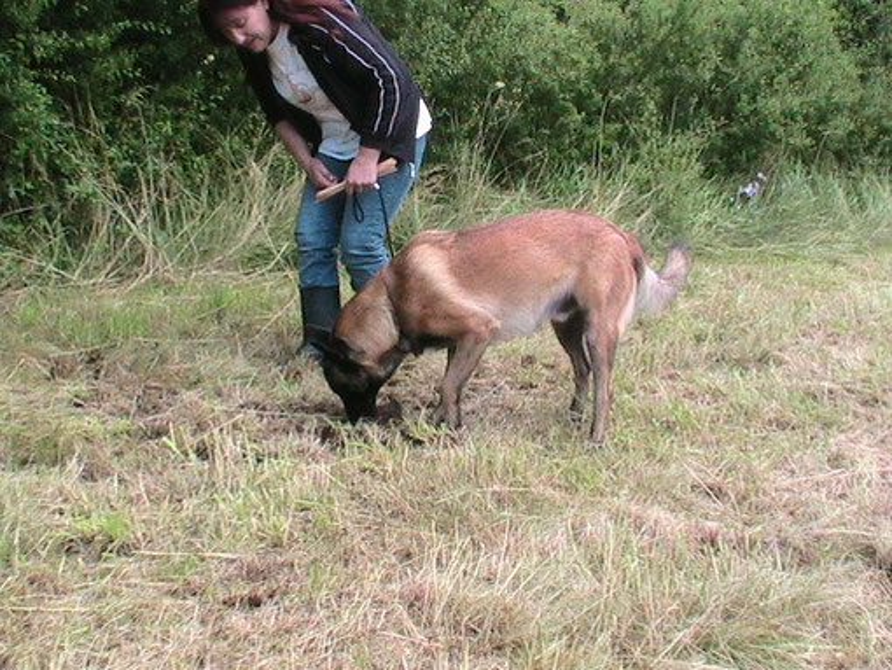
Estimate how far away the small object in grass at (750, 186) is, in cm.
954.7
